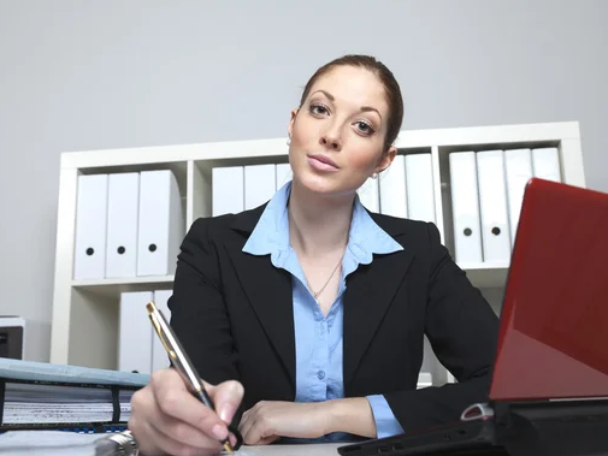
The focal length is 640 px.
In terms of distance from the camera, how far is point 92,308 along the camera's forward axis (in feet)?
7.07

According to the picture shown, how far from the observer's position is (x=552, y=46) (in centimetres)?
250

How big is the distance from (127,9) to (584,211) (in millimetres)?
2580

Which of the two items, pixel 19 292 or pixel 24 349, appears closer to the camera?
pixel 24 349

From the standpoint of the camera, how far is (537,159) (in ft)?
6.64

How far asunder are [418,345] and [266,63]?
5.38 ft

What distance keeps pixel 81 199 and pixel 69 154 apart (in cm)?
16

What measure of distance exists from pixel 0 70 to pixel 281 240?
2.02 m

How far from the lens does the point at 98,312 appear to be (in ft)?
7.22

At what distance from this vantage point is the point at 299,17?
264 centimetres

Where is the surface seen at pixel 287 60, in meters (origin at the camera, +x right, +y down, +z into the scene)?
(-0.07, -0.68, 2.61)

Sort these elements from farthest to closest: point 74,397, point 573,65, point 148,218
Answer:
1. point 573,65
2. point 148,218
3. point 74,397

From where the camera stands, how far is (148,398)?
634 mm

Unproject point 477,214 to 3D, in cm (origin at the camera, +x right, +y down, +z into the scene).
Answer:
(54, -4, 202)

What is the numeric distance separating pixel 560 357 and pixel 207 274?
2.67 feet

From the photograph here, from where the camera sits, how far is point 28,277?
99.5 inches

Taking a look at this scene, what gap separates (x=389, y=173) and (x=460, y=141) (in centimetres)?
24

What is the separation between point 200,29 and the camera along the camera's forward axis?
2.68m

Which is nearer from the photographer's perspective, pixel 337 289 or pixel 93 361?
pixel 337 289

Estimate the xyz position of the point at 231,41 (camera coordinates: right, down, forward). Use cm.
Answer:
(-30, -78, 265)

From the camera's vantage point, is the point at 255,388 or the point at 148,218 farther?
the point at 148,218

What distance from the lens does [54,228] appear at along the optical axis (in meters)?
2.56

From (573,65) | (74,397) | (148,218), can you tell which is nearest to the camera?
(74,397)
